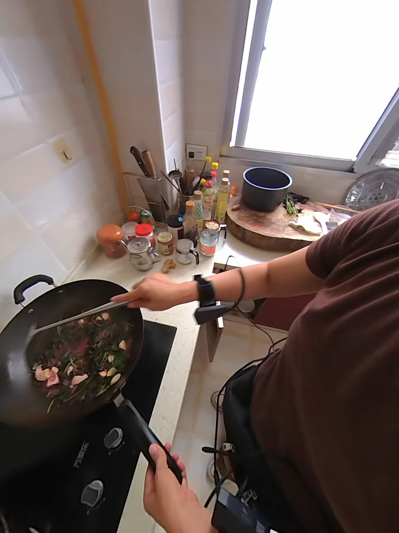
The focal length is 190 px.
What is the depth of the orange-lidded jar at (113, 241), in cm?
84.6
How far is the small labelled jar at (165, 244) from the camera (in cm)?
88.2
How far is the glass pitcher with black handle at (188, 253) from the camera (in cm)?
85.4
